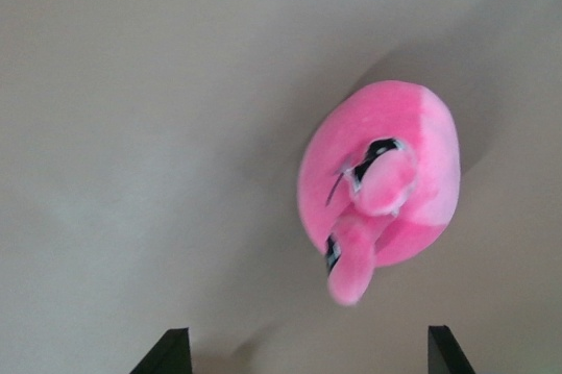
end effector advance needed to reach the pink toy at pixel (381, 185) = 0.112m.
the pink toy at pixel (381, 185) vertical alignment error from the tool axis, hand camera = Up: 0.047m.
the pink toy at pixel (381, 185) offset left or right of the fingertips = Right: 0.042m.
